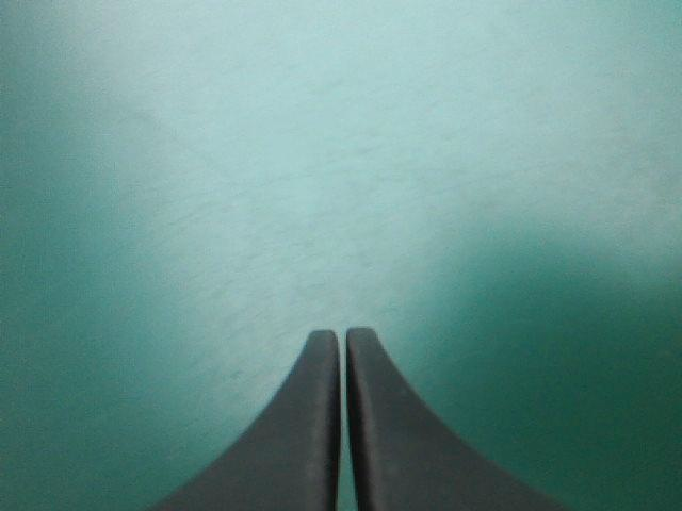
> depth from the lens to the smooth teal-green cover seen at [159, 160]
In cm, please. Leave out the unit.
31.1
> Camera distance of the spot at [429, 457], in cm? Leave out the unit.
6.9
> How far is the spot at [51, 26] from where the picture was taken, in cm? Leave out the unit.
33.8
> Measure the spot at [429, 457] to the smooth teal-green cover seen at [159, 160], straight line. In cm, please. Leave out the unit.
27.8
